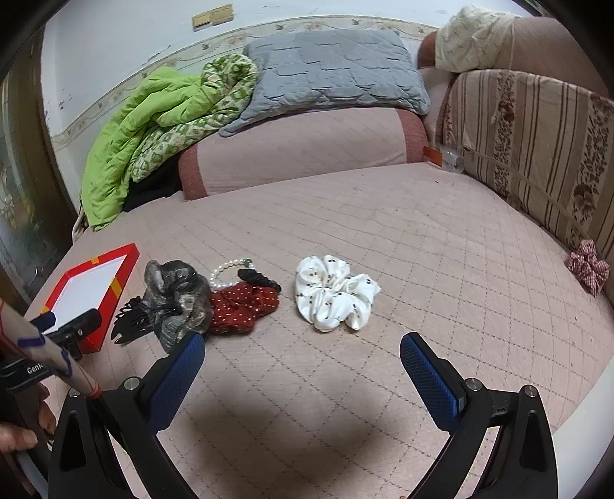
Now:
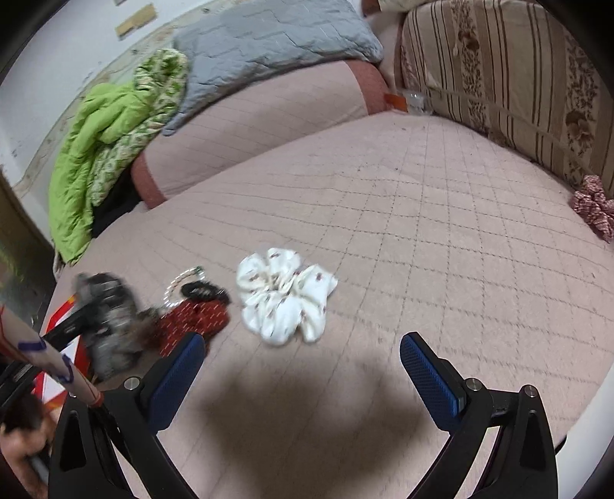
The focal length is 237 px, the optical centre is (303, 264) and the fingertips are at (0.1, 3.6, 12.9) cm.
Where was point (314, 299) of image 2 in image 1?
[364, 297]
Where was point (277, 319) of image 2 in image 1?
[333, 307]
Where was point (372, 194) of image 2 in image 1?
[406, 231]
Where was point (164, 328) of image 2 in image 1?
[215, 301]
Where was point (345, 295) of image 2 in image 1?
[382, 302]
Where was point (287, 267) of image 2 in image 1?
[340, 272]
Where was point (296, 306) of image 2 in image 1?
[349, 300]
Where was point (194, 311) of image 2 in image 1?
[250, 291]
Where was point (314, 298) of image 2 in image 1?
[365, 296]
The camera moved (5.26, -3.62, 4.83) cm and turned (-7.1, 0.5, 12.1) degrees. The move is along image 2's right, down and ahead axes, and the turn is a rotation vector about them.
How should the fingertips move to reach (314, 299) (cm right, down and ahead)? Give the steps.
In image 1: (364, 297)
Lens distortion: small
With the camera's turn undone = (364, 297) rotated by (7.1, -0.5, -12.1) degrees = (364, 254)
Shift in x = 364 − 314 = 50 px
Pixels from centre = 364 − 303 = 61 px
Depth = (focal length × move right − pixels from centre × move ahead) ÷ shift = (237 × 5.26 − 61 × 4.83) ÷ 50 = (1246.62 − 294.63) ÷ 50 = 951.99 ÷ 50 = 19.0 cm
Right of the camera = (x − centre x) × depth ÷ focal length = (314 − 303) × 19.0 ÷ 237 = 0.9 cm
Down from the camera = (y − centre y) × depth ÷ focal length = (299 − 264) × 19.0 ÷ 237 = 2.8 cm
From the fingertips = (right, down, depth) − fingertips = (0.9, 2.8, 19.0) − (0.1, 3.6, 12.9) = (0.8, -0.8, 6.1) cm
Between the fingers? no
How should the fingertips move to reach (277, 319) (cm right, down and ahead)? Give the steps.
In image 1: (333, 307)
Lens distortion: small
With the camera's turn undone = (333, 307) rotated by (7.1, -0.5, -12.1) degrees = (336, 270)
Shift in x = 336 − 277 = 59 px
Pixels from centre = 336 − 303 = 33 px
Depth = (focal length × move right − pixels from centre × move ahead) ÷ shift = (237 × 5.26 − 33 × 4.83) ÷ 59 = (1246.62 − 159.39) ÷ 59 = 1087.23 ÷ 59 = 18.4 cm
Right of the camera = (x − centre x) × depth ÷ focal length = (277 − 303) × 18.4 ÷ 237 = -2.0 cm
Down from the camera = (y − centre y) × depth ÷ focal length = (319 − 264) × 18.4 ÷ 237 = 4.3 cm
From the fingertips = (right, down, depth) − fingertips = (-2.0, 4.3, 18.4) − (0.1, 3.6, 12.9) = (-2.1, 0.7, 5.5) cm
Between the fingers? no
